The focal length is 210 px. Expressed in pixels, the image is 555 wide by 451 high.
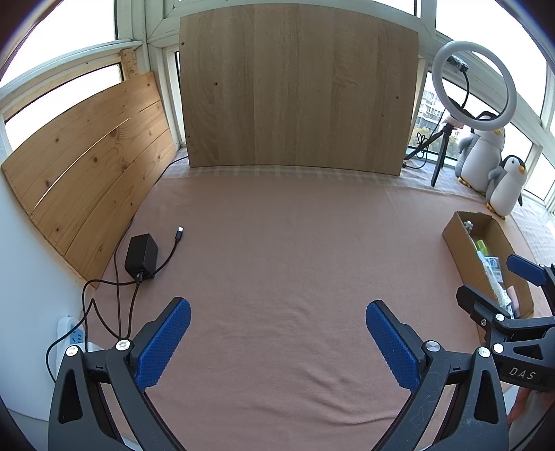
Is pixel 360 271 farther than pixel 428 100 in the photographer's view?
No

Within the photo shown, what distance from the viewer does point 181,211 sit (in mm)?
396

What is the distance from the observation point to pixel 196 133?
447 mm

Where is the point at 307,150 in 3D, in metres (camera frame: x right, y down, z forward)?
(0.068, -0.204, 0.474)

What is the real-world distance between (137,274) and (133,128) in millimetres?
329

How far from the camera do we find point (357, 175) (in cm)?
48.3

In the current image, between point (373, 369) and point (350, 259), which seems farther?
point (350, 259)

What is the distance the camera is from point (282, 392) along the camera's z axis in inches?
7.92

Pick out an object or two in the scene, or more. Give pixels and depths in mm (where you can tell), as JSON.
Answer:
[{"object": "black power adapter", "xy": [141, 256], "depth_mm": 274}, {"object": "box", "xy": [463, 250]}, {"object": "upright board", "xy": [298, 90], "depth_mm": 384}]

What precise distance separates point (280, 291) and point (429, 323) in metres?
0.240

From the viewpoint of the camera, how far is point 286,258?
32.6cm

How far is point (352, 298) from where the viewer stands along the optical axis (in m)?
0.281

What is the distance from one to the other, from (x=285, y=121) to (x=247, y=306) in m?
0.390

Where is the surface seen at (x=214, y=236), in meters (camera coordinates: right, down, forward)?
(-0.110, 0.001, 0.353)

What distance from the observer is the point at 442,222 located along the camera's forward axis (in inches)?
15.05

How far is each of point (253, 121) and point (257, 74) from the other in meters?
0.113

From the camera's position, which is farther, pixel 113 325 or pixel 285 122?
pixel 285 122

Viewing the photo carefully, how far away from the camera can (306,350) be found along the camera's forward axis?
0.774 ft
